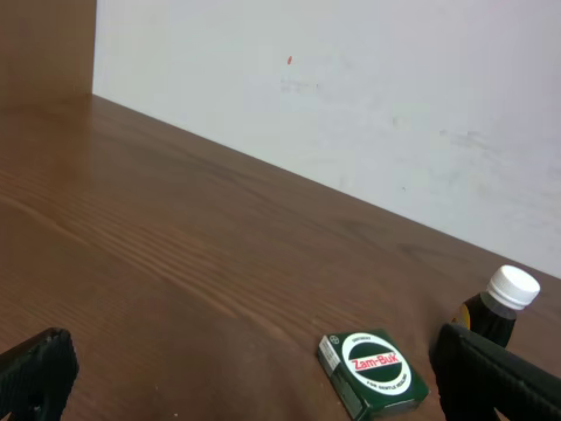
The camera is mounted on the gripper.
* **tool-frame planar TCP move to the green square Zam-Buk box at column 376, row 381:** 9.7cm right, 16.4cm down
* **claw tip to the white cap at column 514, row 285 distance:** 27.5cm
* **gripper approach distance the green square Zam-Buk box at column 376, row 381:** 12.5cm
